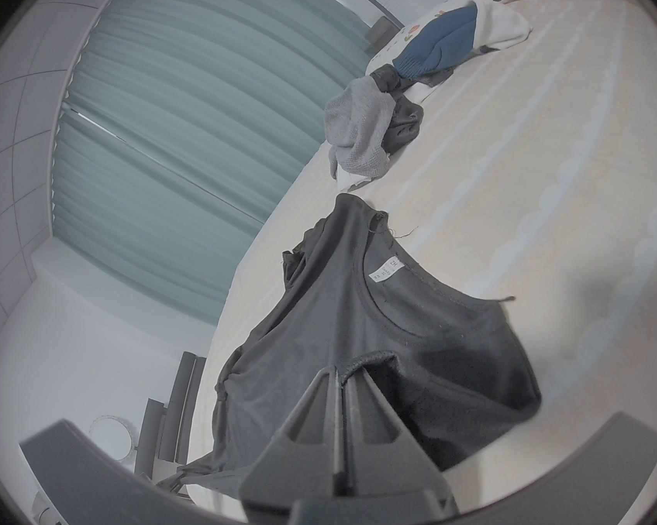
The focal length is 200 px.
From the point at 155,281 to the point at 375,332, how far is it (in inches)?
102.11

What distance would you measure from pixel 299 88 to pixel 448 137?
1.375 metres

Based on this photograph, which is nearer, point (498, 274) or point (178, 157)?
point (498, 274)

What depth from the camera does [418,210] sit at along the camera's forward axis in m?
0.195

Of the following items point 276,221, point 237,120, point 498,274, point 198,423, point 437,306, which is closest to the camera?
point 498,274

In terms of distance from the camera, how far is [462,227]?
0.143 metres

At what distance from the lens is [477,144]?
15.9cm

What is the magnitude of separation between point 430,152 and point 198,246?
1964 mm

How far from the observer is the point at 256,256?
2.941ft

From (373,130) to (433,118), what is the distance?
0.103m

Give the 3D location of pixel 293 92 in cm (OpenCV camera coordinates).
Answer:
(-24.5, -114.0, 108.7)

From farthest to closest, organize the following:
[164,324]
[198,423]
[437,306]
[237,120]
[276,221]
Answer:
[164,324] → [237,120] → [276,221] → [198,423] → [437,306]

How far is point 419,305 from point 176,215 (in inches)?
77.29

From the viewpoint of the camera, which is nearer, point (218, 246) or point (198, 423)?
point (198, 423)

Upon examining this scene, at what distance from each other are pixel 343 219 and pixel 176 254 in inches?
80.89

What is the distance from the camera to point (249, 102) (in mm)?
1088

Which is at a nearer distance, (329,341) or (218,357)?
(329,341)

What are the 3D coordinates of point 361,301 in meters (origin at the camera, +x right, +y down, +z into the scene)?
(0.032, 0.039, 0.196)

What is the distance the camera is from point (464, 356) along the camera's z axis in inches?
3.83

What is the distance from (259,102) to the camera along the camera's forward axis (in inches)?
43.15

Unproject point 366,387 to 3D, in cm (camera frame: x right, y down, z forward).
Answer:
(1.5, 4.9, 7.0)

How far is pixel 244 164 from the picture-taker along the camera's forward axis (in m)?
1.336

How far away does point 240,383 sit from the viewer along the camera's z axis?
1.156 feet
